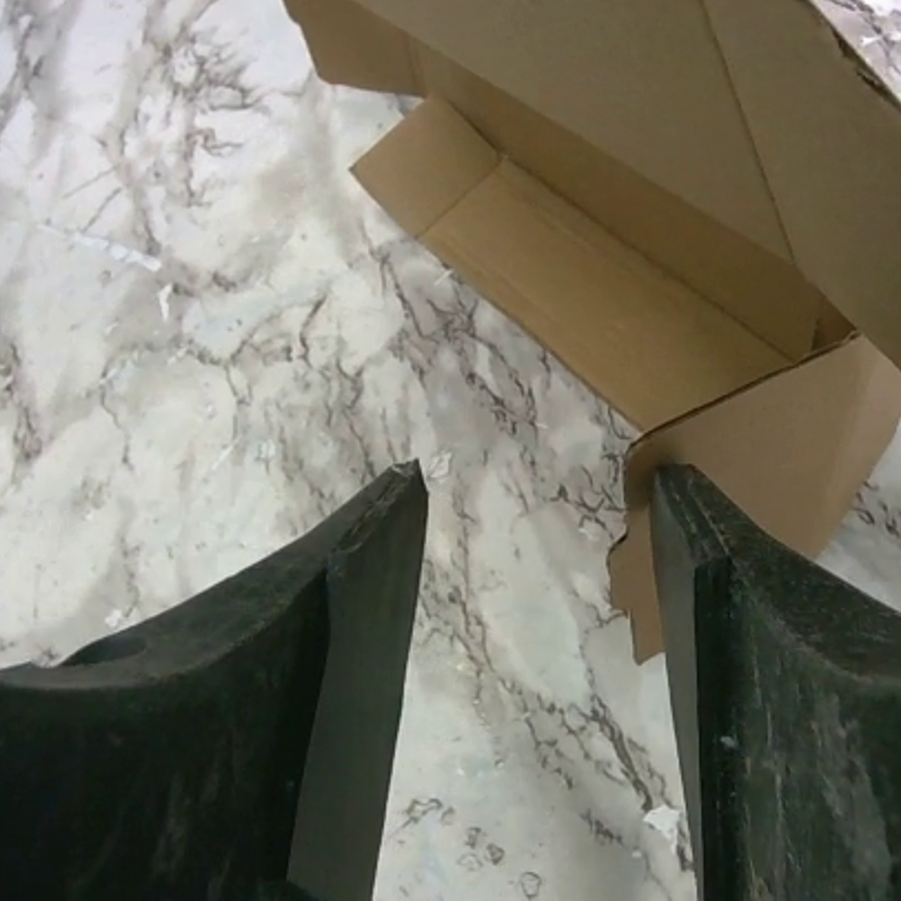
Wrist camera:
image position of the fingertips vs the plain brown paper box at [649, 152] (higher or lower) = Lower.
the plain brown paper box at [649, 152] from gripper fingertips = 6.5 centimetres.
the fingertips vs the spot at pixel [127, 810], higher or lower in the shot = Higher.
